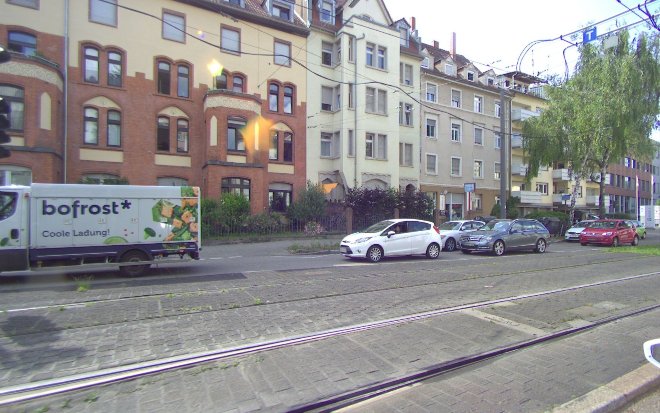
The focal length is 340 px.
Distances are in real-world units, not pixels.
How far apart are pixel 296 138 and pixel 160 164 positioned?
9251 millimetres

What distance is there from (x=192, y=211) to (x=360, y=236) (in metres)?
5.38

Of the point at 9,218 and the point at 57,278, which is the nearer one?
the point at 9,218

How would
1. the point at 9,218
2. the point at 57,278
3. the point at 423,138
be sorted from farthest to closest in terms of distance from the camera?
the point at 423,138 > the point at 57,278 > the point at 9,218

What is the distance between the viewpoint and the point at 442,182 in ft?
105

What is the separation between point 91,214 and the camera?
8.12 m

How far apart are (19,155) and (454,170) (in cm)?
3189

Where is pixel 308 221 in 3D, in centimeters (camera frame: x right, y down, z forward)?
(-145, 73, 2059)

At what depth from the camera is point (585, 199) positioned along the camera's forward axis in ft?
147

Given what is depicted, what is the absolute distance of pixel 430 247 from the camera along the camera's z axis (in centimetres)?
1252

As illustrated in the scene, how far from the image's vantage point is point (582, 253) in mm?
12303

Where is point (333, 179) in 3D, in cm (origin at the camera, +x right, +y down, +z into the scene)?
(8, -223, 2638)

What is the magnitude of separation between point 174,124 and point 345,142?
11579mm

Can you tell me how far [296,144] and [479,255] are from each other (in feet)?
54.3

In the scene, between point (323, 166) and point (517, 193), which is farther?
point (517, 193)

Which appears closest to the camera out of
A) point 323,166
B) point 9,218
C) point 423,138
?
point 9,218

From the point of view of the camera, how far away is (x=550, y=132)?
24.3 meters

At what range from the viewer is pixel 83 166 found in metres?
18.9

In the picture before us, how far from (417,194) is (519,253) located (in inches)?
446

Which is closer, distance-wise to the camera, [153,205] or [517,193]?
[153,205]

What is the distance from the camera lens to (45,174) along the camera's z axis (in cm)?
1649

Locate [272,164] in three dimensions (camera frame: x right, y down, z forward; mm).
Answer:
(-4330, -3056, 24215)

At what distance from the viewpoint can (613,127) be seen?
2317 cm
